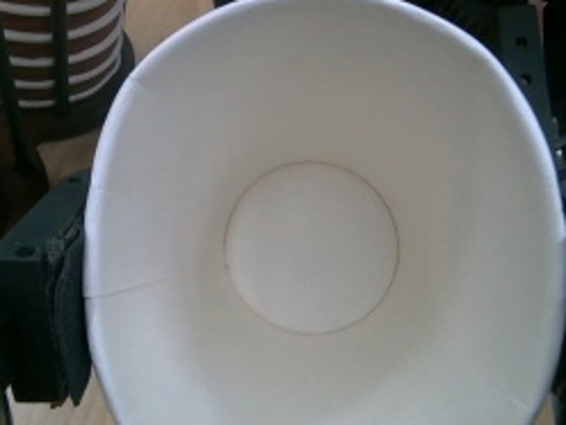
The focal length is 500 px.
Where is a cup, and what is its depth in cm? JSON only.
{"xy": [318, 247], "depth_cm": 10.4}
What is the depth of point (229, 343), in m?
0.089
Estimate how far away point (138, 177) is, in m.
0.077
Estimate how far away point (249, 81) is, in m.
0.081
